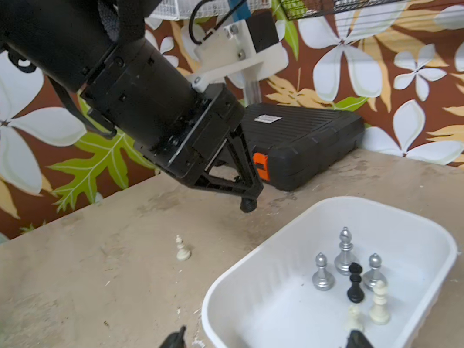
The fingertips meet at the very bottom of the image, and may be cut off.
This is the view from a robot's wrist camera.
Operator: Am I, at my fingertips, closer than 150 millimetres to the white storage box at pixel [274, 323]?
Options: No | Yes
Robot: No
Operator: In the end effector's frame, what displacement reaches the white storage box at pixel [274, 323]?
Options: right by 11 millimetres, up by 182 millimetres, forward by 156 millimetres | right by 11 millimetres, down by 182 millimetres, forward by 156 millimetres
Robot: right by 11 millimetres, down by 182 millimetres, forward by 156 millimetres
